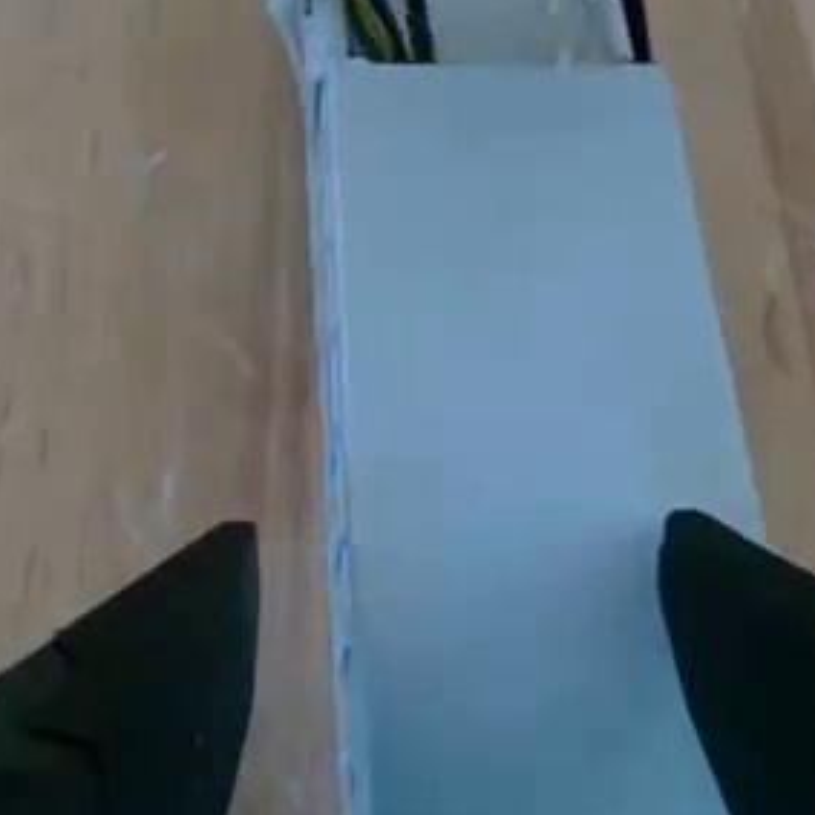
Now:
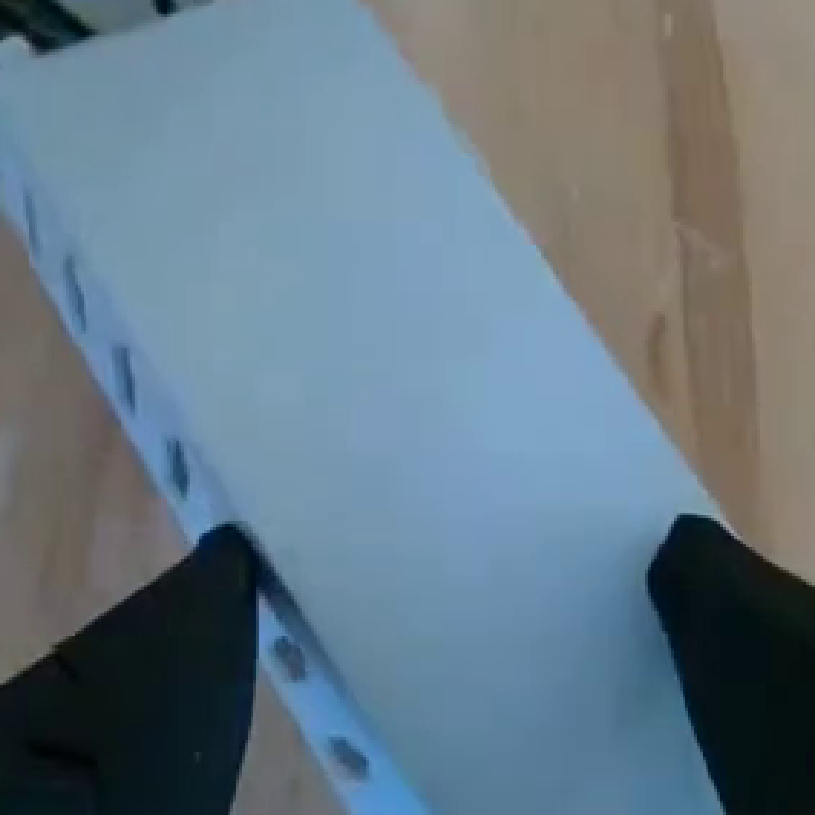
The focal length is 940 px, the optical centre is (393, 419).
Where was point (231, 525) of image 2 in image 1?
on the gripper
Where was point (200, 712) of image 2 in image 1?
on the gripper
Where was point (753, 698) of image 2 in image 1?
on the gripper
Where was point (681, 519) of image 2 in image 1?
on the gripper
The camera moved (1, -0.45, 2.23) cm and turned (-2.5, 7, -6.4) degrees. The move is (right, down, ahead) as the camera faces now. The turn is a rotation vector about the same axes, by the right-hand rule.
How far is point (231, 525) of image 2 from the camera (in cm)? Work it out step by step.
Same point in image 1: it moves with the camera, so can't triangulate
Depth by eye ~ 10.2 cm
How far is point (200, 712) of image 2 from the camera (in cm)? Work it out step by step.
Same point in image 1: it moves with the camera, so can't triangulate
Depth by eye ~ 7.3 cm
